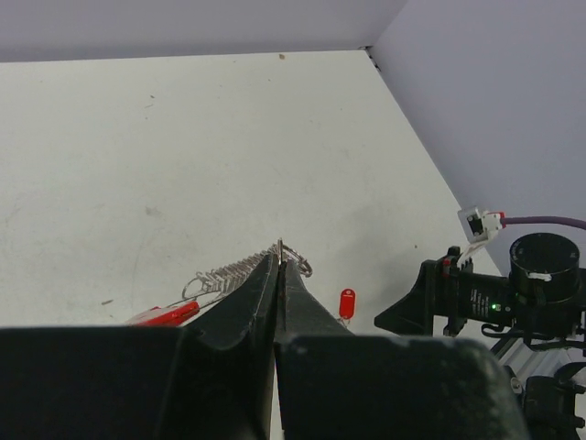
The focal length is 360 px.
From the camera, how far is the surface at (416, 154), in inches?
The camera is 31.5 inches from the surface at (416, 154).
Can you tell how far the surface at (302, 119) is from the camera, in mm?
Roughly 683 millimetres.
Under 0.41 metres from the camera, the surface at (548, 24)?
No
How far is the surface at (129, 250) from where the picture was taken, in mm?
Approximately 455 millimetres.
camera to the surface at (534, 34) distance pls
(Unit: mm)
That's 646 millimetres.
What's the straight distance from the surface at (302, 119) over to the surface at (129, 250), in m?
approx 0.396 metres
